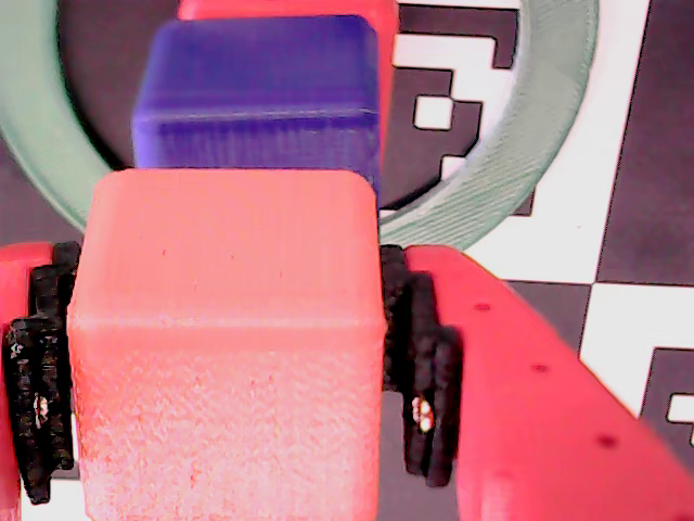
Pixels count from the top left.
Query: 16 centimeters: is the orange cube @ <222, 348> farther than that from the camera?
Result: No.
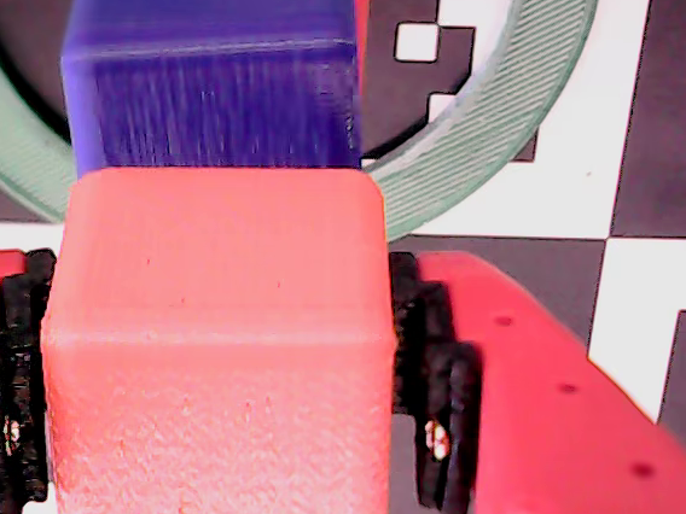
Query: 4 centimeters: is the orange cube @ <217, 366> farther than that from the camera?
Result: Yes.
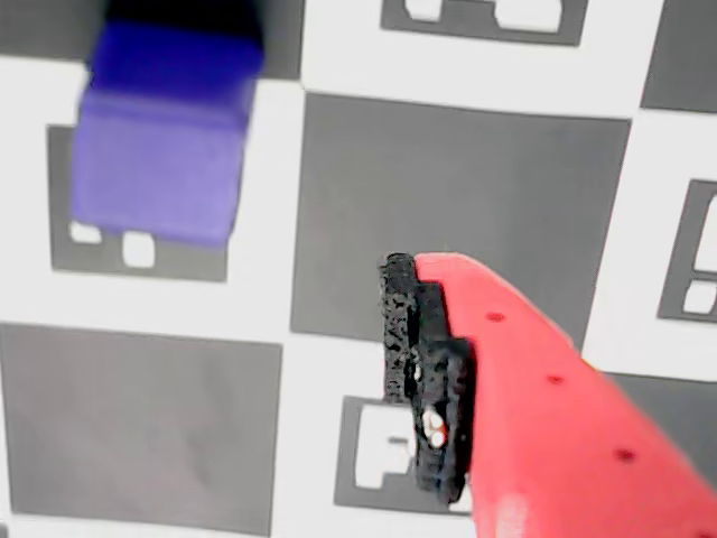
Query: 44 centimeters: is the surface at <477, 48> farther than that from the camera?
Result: No.
